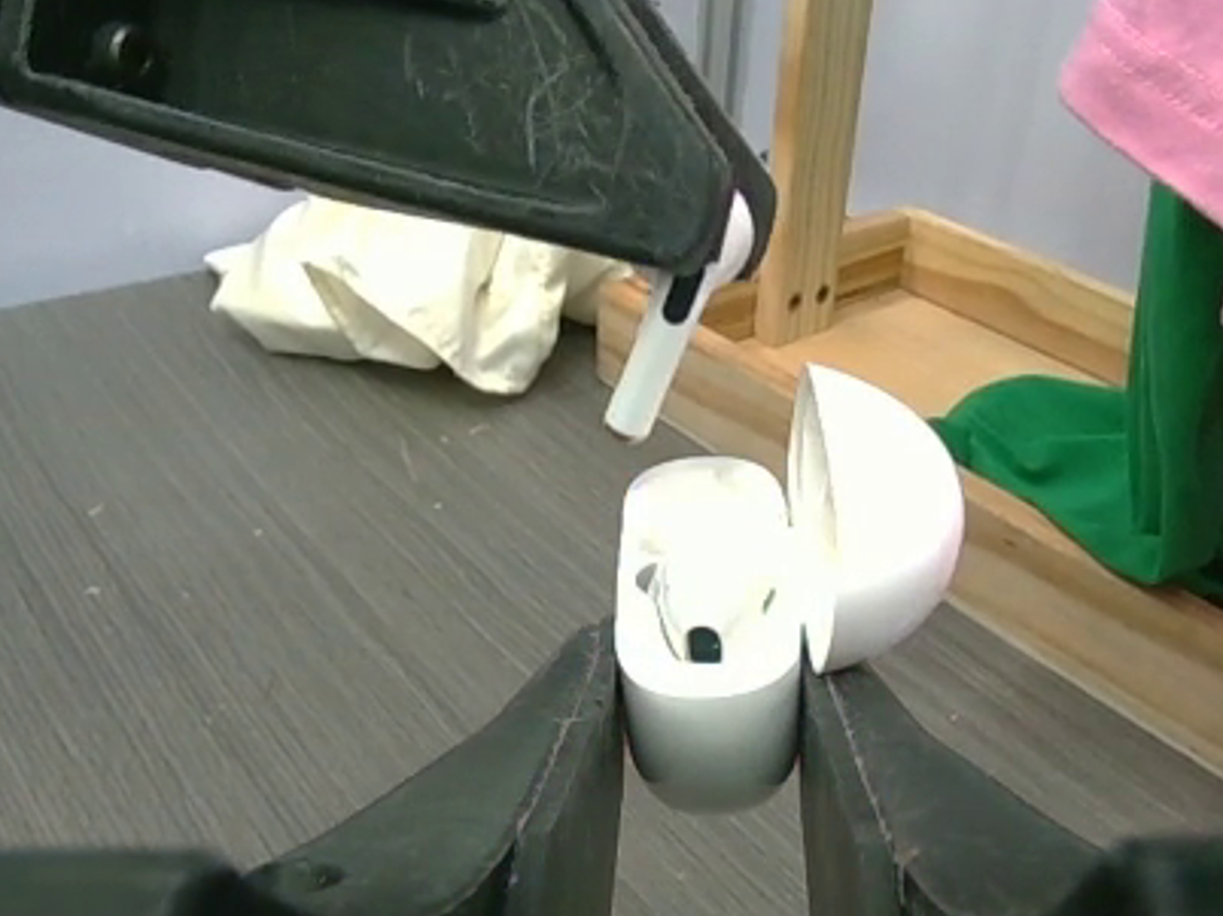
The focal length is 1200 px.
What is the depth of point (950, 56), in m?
0.777
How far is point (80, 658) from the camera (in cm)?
41.5
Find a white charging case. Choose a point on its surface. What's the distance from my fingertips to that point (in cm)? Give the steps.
Where the fingertips would meet: at (711, 659), depth ≈ 14.9 cm
White charging case: at (856, 540), depth ≈ 12.7 cm
Ahead = object depth - fingertip depth = 12.7 - 14.9 = -2.2 cm
Right of the fingertips ≈ 1.6 cm
Down from the fingertips ≈ -1.5 cm
Total distance = sqrt(ahead^2 + right^2 + down^2) = sqrt((-2.2)^2 + 1.6^2 + (-1.5)^2) = 3.1 cm
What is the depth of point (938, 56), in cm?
78.6
